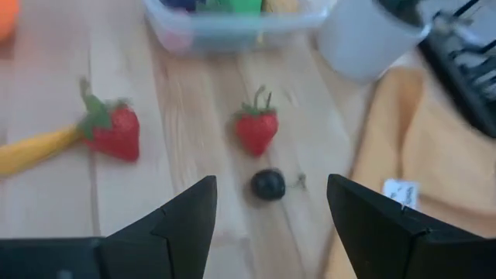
### Let's figure out how wide the small dark berry at [269, 184] is.
2.5 centimetres

### In this picture, how far from the camera is the small dark berry at [269, 184]?
17.5 centimetres

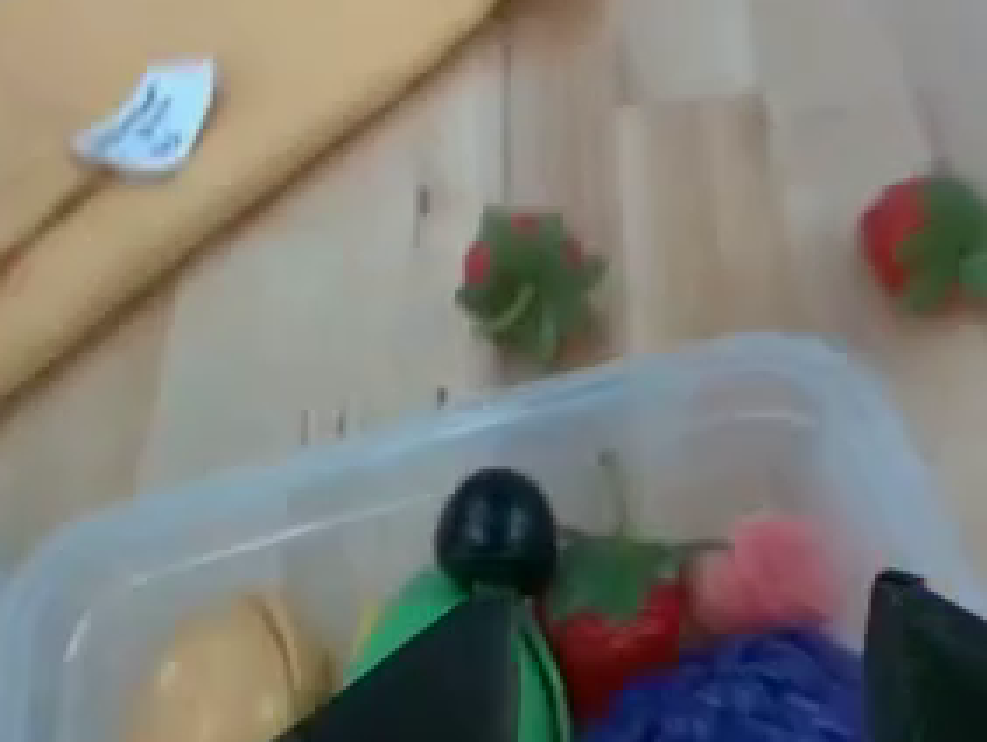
### Let's figure out how wide the small strawberry at [537, 278] is.
3.3 centimetres

### In this picture, how far from the camera is the small strawberry at [537, 278]?
27.9 centimetres

